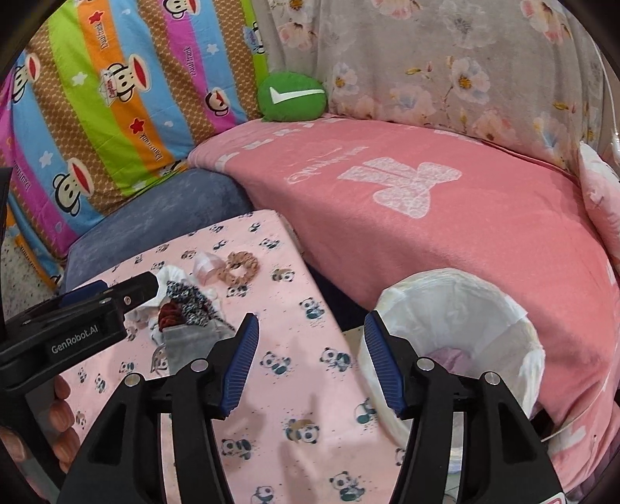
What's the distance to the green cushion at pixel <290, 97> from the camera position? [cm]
97.1 cm.

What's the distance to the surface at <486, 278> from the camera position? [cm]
27.2 cm.

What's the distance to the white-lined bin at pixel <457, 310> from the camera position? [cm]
32.6 cm.

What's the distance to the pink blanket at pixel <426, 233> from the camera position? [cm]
33.7 cm.

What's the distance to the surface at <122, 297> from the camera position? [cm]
10.2 cm.

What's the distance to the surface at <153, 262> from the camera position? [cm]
43.5 cm.

